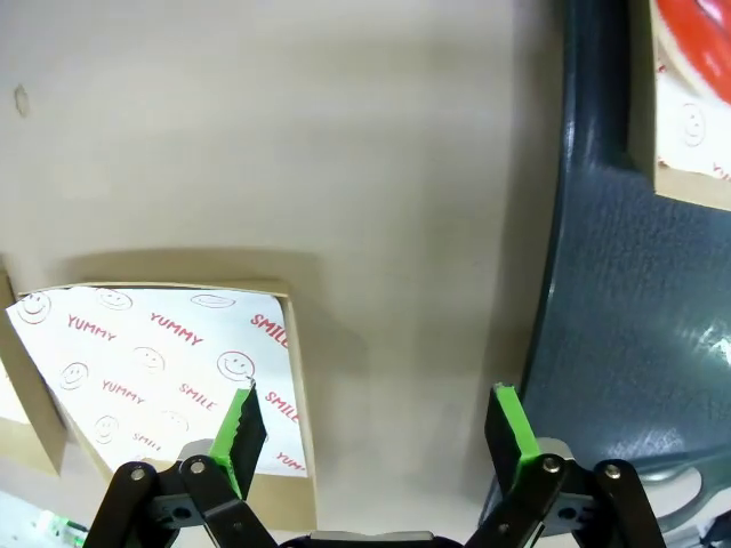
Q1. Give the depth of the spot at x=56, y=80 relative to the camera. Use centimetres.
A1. 12.9 centimetres

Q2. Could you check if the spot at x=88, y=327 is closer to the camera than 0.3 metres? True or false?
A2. true

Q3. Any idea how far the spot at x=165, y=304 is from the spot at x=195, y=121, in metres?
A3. 0.074 metres

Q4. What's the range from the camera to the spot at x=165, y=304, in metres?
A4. 0.156 metres

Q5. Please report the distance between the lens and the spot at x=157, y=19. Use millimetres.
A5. 122 millimetres

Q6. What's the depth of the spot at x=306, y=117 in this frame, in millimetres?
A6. 139 millimetres

